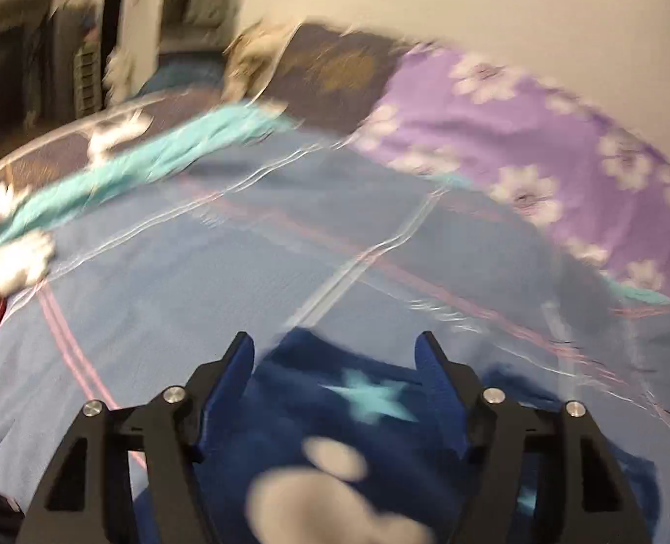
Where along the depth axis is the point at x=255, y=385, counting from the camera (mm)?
Estimated at 182mm.
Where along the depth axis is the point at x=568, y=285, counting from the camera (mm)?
Estimated at 470mm.
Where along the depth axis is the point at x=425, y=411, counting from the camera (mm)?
Estimated at 184mm.
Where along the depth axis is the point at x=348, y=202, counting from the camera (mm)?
Estimated at 543mm.
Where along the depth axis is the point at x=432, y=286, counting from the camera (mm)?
Estimated at 372mm.
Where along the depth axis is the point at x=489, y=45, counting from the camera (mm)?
Estimated at 754mm.
